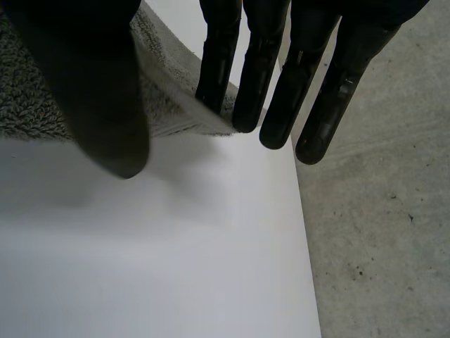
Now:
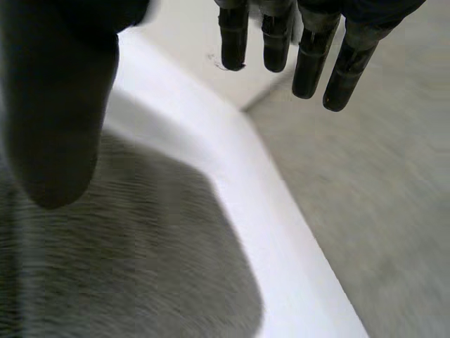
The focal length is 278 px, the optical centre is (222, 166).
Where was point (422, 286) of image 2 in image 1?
[383, 187]
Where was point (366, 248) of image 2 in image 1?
[339, 142]
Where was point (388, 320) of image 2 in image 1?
[331, 213]
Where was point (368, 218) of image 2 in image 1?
[355, 112]
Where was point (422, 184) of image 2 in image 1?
[433, 85]
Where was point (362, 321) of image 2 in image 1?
[304, 210]
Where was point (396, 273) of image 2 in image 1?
[361, 171]
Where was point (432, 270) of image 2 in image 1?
[401, 174]
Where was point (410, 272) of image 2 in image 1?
[376, 172]
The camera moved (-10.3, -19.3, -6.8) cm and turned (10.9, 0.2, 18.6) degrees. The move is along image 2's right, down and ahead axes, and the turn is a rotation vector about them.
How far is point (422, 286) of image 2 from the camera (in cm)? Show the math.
Match in image 1: (383, 187)
Lens distortion: small
Corrected for the turn = (383, 187) rotated by (-10.9, -0.2, -18.6) degrees = (391, 187)
Disparity in y = 187 - 286 = -99 px
Pixels from centre = 187 - 166 = 21 px
Depth = (focal length * move down - pixels from centre * move ahead) / disparity = (278 * (-19.3) - 21 * (-6.8)) / (-99) = (-5365.4 - (-142.8)) / (-99) = -5222.6 / (-99) = 52.8 cm
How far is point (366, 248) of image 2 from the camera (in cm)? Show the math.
Match in image 1: (339, 142)
Lens distortion: small
Corrected for the turn = (339, 142) rotated by (-10.9, -0.2, -18.6) degrees = (331, 159)
Disparity in y = 159 - 248 = -89 px
Pixels from centre = 159 - 166 = -7 px
Depth = (focal length * move down - pixels from centre * move ahead) / disparity = (278 * (-19.3) - (-7) * (-6.8)) / (-89) = (-5365.4 - 47.6) / (-89) = -5413 / (-89) = 60.8 cm
